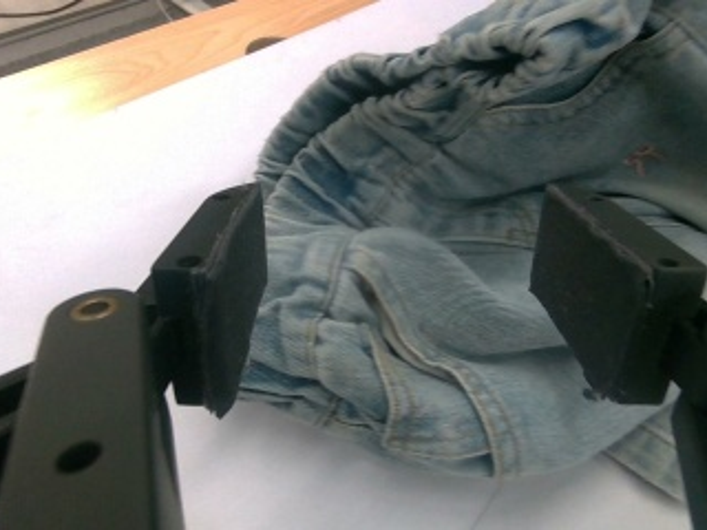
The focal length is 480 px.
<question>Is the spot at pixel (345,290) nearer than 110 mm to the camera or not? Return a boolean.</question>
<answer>false</answer>
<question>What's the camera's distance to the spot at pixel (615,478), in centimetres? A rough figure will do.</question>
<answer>20 cm or so.</answer>
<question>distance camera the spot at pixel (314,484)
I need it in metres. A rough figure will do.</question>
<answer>Roughly 0.19 m from the viewpoint.</answer>
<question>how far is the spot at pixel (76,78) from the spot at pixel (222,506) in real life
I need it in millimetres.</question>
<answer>Approximately 317 mm.</answer>
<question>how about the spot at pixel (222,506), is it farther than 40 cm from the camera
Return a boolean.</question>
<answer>false</answer>
